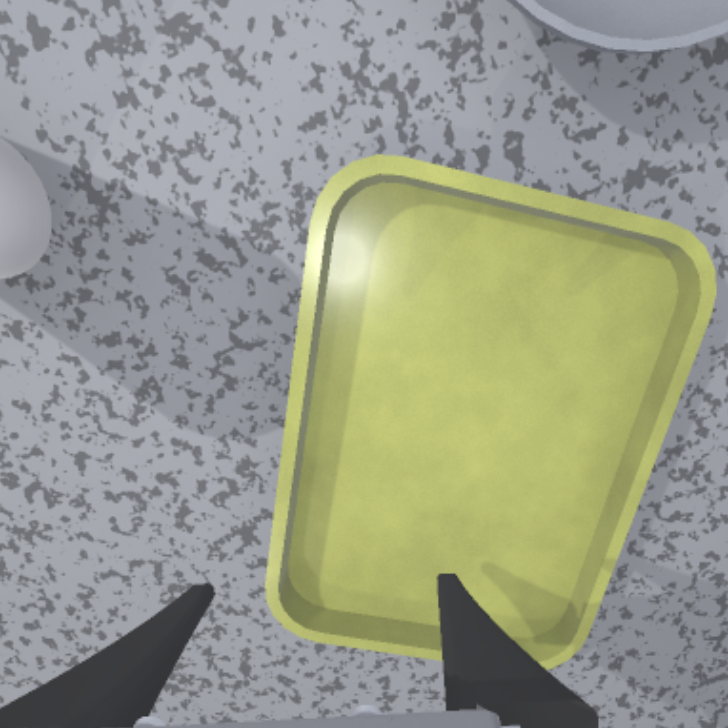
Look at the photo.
- three-part gripper move to the spot at pixel (18, 107): left 12.3 cm, up 14.2 cm, forward 10.0 cm
- Image-frame vertical shift to point the gripper at the tray at (473, 404): up
- TCP correction for the spot at pixel (235, 690): left 7.9 cm, down 14.4 cm
- the tray at (473, 404) depth (from camera): 21.2 cm
- the spot at pixel (235, 690) z distance from camera: 26.4 cm
